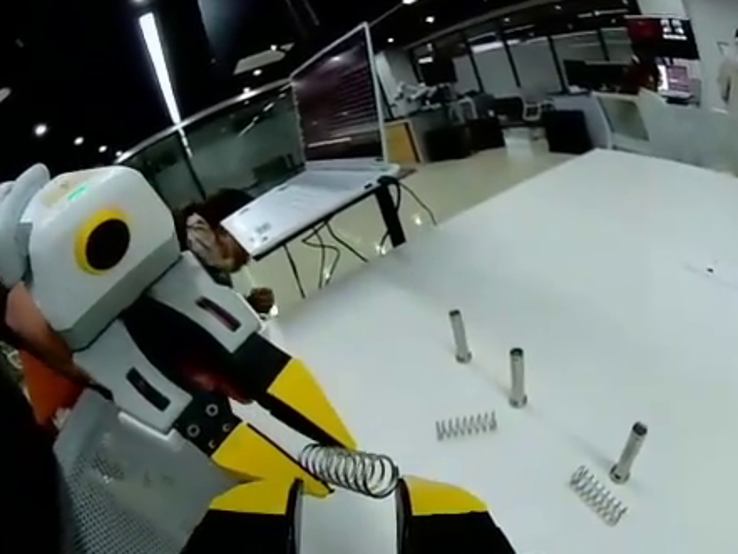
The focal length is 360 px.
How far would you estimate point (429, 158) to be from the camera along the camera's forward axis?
4.948m

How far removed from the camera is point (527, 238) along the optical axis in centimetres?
53.3

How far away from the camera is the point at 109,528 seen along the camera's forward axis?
0.143m

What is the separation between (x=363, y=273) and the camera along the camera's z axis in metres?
0.599

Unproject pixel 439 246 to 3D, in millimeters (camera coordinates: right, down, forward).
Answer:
(121, -53, 602)

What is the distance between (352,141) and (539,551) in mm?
606

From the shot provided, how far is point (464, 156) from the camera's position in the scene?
476.1 cm

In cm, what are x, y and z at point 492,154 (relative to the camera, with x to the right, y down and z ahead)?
(172.5, -173.4, 454.7)

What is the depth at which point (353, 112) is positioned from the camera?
55.3 centimetres

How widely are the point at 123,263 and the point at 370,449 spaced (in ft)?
0.816

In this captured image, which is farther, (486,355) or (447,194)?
(447,194)

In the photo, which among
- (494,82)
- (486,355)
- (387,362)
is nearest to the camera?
(486,355)

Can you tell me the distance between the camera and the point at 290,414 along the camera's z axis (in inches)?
5.56

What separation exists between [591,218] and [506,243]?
0.593ft

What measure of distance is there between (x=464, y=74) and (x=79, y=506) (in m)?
6.202

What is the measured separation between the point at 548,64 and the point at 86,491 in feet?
20.585

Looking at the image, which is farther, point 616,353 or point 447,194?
point 447,194

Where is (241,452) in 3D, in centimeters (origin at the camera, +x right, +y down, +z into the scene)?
(-4.9, 6.7, 11.9)

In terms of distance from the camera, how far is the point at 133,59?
10.313 feet

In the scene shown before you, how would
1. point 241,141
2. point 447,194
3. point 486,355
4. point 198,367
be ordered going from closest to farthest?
point 198,367
point 486,355
point 447,194
point 241,141

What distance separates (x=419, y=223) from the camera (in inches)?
121.42

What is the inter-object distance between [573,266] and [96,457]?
0.559 meters

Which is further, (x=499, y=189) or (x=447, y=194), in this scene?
(x=447, y=194)
